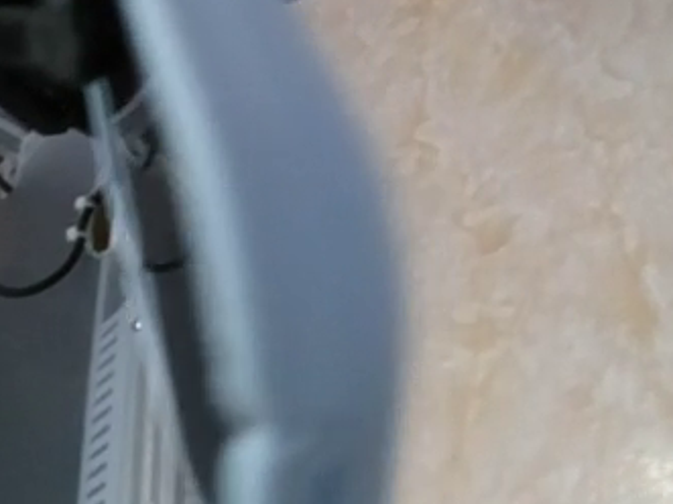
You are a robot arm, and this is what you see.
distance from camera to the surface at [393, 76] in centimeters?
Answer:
about 45.5 cm
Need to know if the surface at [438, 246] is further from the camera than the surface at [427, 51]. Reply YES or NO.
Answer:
NO
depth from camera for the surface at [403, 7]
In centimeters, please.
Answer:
about 47.3 cm
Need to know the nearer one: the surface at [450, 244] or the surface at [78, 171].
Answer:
the surface at [450, 244]
